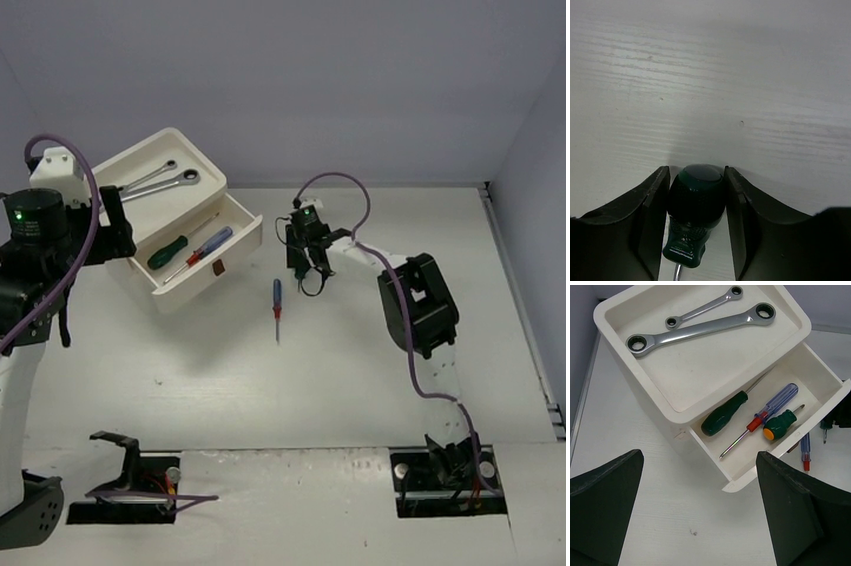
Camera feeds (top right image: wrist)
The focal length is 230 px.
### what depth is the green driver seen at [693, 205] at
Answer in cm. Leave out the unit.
12.3

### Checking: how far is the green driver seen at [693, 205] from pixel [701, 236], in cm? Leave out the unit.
2.3

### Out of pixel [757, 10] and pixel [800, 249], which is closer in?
pixel [800, 249]

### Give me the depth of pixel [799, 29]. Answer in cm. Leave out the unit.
13.7

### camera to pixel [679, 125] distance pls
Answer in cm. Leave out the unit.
14.8

